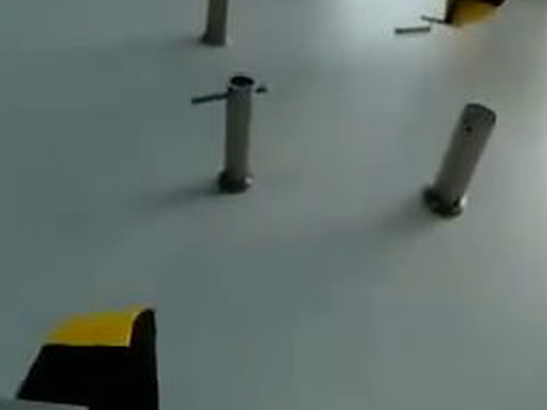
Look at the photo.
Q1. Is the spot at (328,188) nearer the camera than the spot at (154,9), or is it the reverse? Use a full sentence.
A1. Of the spot at (328,188) and the spot at (154,9), the shallower in depth is the spot at (328,188).

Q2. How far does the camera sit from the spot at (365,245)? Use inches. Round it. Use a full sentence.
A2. The spot at (365,245) lies at roughly 9 inches from the camera.

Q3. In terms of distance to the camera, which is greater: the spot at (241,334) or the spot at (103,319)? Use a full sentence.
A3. In this photo, of the spot at (241,334) and the spot at (103,319), the more distant one is the spot at (241,334).

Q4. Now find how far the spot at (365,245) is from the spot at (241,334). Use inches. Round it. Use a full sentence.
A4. A straight line from the spot at (241,334) to the spot at (365,245) would be 3 inches long.

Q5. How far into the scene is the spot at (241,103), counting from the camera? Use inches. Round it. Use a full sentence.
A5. The spot at (241,103) appears at a camera distance of 8 inches.

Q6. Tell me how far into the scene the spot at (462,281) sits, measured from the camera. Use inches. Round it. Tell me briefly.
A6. The spot at (462,281) is at a depth of 9 inches.

